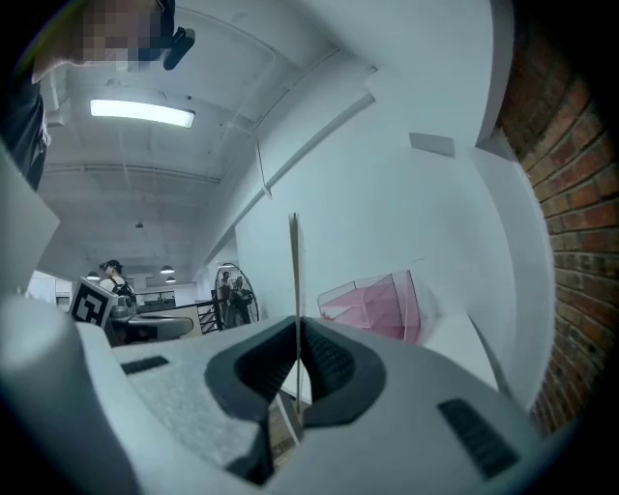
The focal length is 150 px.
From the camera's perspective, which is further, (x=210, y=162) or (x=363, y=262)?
(x=210, y=162)

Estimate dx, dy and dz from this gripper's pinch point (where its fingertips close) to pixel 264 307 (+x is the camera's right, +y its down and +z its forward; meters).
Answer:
(-0.449, 0.626, 1.396)

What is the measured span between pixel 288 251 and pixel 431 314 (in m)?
1.058

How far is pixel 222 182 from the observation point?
245.8 cm

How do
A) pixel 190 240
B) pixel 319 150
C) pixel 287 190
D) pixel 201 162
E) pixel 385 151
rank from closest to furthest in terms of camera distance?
pixel 385 151 → pixel 319 150 → pixel 287 190 → pixel 201 162 → pixel 190 240

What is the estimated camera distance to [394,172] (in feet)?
2.178

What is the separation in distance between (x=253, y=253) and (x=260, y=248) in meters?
0.172

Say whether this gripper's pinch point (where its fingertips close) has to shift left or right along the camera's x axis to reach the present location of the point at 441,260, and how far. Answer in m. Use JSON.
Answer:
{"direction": "right", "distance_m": 0.620}

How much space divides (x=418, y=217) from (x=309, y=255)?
72.4 cm

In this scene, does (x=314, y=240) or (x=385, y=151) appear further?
(x=314, y=240)

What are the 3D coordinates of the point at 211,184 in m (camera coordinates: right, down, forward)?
(-1.965, -1.290, 2.592)

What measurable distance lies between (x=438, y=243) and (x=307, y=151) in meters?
1.128

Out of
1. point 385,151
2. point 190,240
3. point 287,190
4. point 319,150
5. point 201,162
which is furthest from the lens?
point 190,240

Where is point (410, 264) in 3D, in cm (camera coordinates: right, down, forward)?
(50.8, 8.9, 61.9)

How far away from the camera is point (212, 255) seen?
3274 mm

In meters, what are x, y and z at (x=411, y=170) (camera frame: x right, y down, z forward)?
(0.538, -0.386, 0.601)

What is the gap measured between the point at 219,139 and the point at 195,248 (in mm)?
3851

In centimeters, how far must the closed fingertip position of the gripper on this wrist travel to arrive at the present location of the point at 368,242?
75.7

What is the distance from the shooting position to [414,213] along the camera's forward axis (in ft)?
1.988

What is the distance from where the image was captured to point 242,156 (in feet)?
6.204

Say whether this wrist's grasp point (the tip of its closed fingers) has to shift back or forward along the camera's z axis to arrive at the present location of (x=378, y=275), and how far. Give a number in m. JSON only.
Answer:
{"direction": "forward", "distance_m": 0.619}

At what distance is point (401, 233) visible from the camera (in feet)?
2.133

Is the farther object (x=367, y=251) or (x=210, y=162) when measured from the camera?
(x=210, y=162)

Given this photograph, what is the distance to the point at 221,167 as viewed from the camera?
88.28 inches

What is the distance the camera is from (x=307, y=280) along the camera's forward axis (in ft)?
3.542

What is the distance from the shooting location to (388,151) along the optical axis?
2.208ft

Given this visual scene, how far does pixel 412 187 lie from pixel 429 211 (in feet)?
0.488
